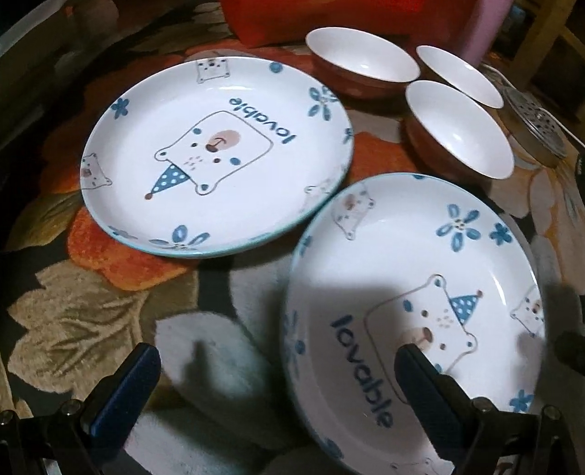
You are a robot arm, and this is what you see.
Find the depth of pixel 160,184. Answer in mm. 179mm
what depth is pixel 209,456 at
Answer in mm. 118mm
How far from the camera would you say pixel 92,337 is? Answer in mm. 138mm
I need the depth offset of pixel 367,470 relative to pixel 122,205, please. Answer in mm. -66mm
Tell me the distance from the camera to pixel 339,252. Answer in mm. 162mm
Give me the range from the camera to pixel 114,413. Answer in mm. 60mm
